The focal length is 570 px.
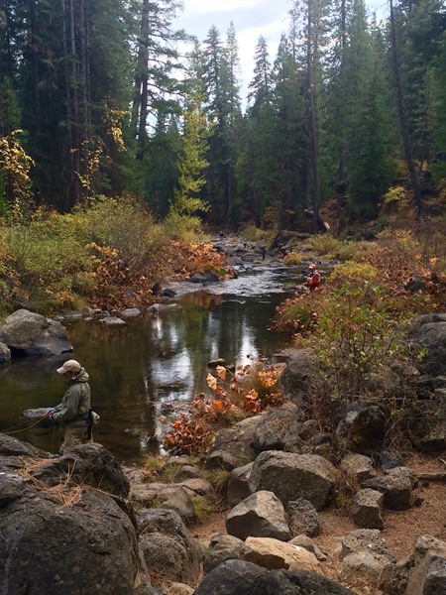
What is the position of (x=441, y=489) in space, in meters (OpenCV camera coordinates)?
(2.04, 1.79, 5.30)

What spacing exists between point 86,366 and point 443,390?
25.7 feet

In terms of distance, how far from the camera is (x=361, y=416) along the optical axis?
240 inches

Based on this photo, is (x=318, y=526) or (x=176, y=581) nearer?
(x=176, y=581)

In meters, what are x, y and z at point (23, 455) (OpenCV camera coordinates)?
(-1.36, 1.08, 3.88)

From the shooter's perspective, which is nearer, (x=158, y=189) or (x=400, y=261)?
(x=400, y=261)

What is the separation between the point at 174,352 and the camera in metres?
13.2

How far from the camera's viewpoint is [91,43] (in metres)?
29.0

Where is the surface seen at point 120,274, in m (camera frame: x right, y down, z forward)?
(-3.58, -0.81, 19.83)

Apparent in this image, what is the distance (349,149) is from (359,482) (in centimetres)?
3485

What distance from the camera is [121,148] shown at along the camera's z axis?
1143 inches

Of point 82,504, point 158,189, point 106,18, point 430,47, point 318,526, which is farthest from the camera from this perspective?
point 158,189

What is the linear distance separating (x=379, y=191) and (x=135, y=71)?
1710 centimetres

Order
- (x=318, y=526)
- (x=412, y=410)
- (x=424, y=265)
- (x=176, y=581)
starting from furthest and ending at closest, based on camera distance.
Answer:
(x=424, y=265) > (x=412, y=410) > (x=318, y=526) > (x=176, y=581)

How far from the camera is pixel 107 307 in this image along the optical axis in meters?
17.9

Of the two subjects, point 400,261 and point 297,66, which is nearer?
point 400,261

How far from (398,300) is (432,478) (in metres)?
6.90

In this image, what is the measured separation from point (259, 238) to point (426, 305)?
3326 centimetres

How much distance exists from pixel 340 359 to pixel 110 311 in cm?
1199

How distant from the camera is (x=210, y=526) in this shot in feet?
18.5

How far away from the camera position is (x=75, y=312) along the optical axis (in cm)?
1695

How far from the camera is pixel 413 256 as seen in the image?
18016 mm

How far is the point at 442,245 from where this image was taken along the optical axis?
17453 mm
